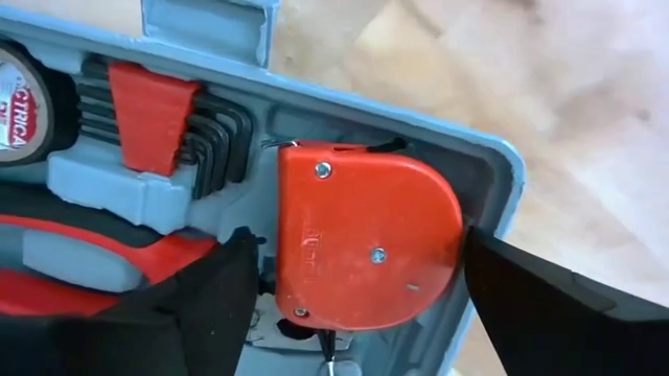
With the red tape measure as the reference, is the hex keys to its left or right in the image?
[A] left
[B] right
A
Which vertical direction in the image leads the gripper away from the hex keys?
[A] up
[B] down
B
If the red tape measure is your reference, is the hex keys up or down in this image?
[A] down
[B] up
B
